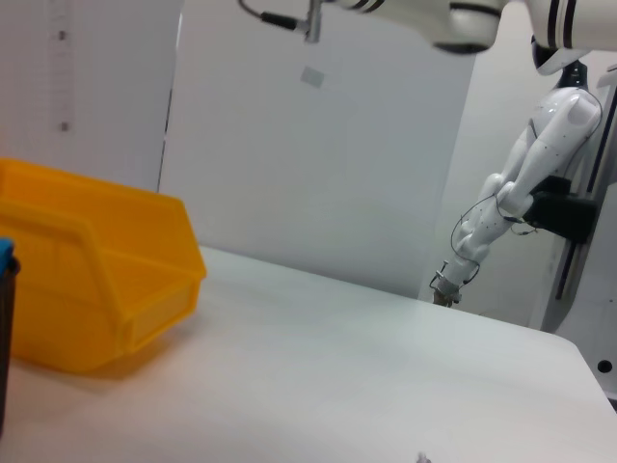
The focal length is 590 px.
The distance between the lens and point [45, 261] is 0.410 meters.
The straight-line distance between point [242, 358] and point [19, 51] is 0.350 meters.
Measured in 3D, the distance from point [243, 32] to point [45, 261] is 0.491 meters.
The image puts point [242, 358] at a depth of 0.515 meters.
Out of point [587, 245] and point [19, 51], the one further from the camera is point [587, 245].
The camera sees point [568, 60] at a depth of 1.931 meters.
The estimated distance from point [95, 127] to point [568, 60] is 1.719 meters.
